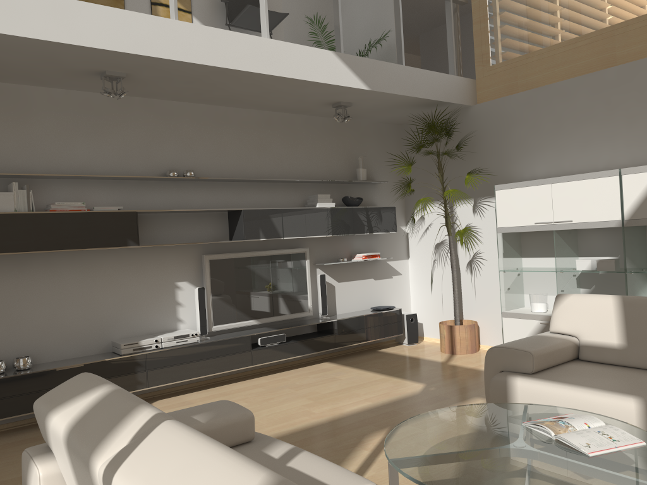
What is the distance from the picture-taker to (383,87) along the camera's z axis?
17.7 ft

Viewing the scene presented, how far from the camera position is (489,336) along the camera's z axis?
616cm

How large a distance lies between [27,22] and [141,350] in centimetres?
261

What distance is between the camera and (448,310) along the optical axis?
21.7 ft

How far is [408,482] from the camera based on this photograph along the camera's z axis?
2.99 m

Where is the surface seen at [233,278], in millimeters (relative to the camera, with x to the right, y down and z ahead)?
(-880, 349, 5474)

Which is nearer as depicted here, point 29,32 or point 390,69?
point 29,32

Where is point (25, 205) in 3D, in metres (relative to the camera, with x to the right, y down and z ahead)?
(-2.26, -0.28, 4.25)

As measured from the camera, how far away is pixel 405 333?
262 inches

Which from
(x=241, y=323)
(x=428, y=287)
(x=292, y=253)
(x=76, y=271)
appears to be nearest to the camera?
(x=76, y=271)

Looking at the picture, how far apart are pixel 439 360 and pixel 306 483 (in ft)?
12.8

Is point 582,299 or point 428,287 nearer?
point 582,299

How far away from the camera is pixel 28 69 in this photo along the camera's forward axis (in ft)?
13.5

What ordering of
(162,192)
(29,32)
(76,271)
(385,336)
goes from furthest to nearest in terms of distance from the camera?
(385,336) > (162,192) > (76,271) > (29,32)

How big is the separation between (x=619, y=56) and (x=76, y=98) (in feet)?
15.6

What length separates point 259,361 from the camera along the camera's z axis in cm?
538

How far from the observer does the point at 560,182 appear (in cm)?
499

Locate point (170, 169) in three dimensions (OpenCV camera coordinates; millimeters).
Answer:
(-1425, -679, 5211)

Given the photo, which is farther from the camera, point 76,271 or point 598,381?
point 76,271

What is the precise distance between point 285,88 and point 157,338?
8.12 feet

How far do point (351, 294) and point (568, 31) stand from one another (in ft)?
11.5

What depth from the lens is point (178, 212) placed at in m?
5.17

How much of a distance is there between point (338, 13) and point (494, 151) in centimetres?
220
